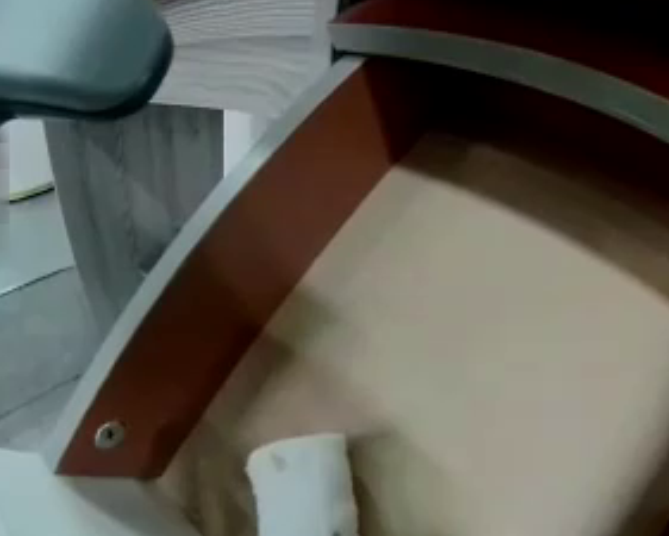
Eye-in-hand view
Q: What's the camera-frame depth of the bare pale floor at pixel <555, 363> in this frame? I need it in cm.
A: 11.4
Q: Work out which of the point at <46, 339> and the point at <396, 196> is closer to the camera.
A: point at <396, 196>
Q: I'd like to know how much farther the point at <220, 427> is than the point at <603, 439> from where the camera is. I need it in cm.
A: 4.0
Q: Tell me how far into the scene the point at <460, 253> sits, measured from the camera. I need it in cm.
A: 14.7
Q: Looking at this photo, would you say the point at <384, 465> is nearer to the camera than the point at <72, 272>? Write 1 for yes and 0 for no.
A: 1
